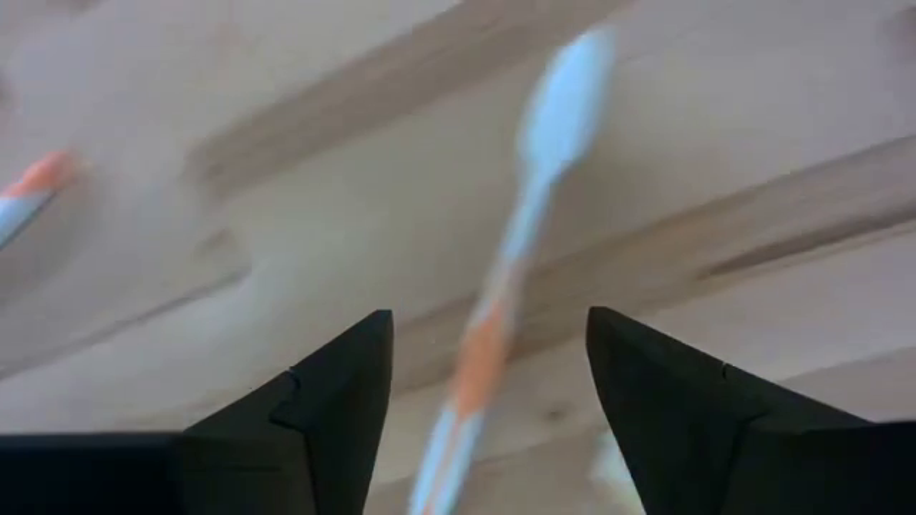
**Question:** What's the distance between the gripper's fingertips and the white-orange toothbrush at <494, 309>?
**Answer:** 3.2 cm

